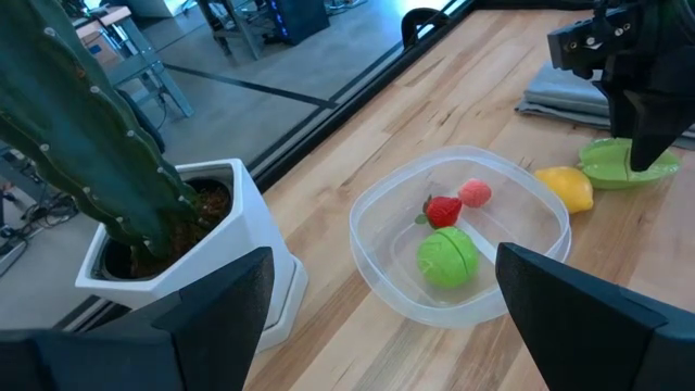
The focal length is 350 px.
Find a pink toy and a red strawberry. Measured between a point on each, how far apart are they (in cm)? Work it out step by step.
Pink toy: at (474, 191), depth ≈ 36.0 cm
Red strawberry: at (442, 210), depth ≈ 34.4 cm
Difference in the image plane ≈ 4.1 cm
Depth difference = 36.0 - 34.4 = 1.6 cm
Total distance = sqrt(difference in the image plane^2 + depth difference^2) = sqrt(4.1^2 + 1.6^2) = 4.4 cm
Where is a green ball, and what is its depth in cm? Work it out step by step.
Location: (447, 251)
Edges: (432, 234), (463, 283)
Span in the image = sqrt((463 - 432)^2 + (283 - 234)^2) = 58 px
Real span ≈ 4.7 cm
Distance = focal length * real span / span in the image = 350 * 4.7 / 58 = 28.4 cm
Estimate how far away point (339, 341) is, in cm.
31.3
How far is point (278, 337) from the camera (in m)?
0.321
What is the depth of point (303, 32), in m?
3.643
